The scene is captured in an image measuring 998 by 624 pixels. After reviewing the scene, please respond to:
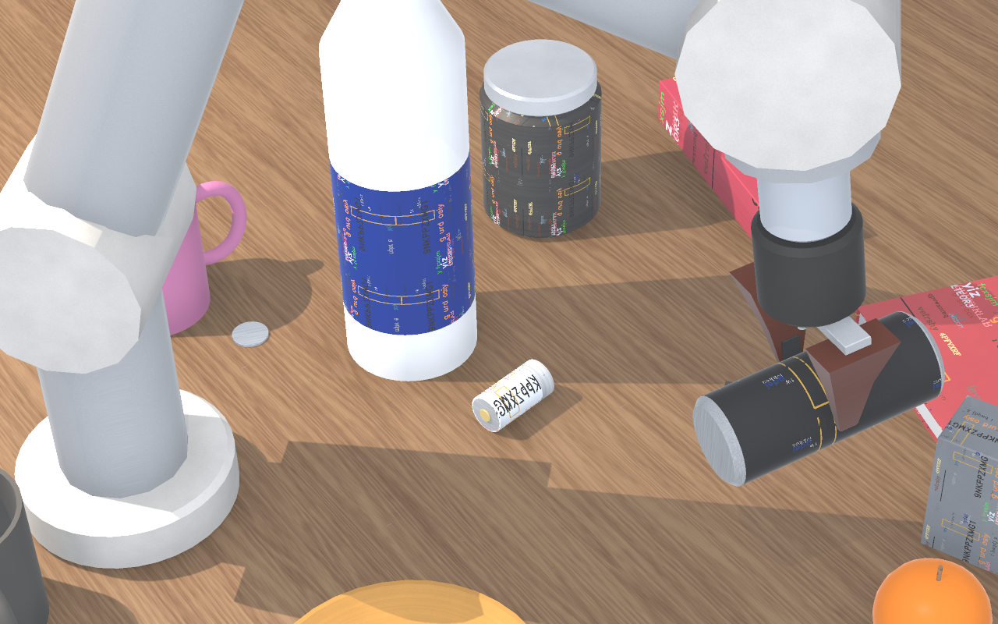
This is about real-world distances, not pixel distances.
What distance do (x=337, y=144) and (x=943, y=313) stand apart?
0.424 metres

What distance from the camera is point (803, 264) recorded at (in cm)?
99.9

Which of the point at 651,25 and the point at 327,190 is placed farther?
the point at 327,190

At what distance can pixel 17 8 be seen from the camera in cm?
168.1

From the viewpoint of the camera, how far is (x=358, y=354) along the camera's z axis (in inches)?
51.56

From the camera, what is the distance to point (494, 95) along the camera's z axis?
4.446 ft

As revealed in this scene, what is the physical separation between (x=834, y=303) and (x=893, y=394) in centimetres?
8.9

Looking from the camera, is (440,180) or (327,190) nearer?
(440,180)

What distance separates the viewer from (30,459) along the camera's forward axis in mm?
1204

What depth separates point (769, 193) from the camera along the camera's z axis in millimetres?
988

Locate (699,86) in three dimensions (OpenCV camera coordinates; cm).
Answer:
(9.2, -10.4, 90.9)

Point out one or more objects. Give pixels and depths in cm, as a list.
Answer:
- jar [541,138]: 135.5 cm
- battery [513,395]: 125.5 cm

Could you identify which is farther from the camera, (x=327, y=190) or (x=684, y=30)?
(x=327, y=190)

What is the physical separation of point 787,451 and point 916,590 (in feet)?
0.345

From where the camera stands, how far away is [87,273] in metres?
1.042

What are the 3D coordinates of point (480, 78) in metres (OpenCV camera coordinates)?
(-0.015, -0.187, 1.580)

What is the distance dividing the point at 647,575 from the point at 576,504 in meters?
0.072

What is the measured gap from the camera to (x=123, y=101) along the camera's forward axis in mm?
986
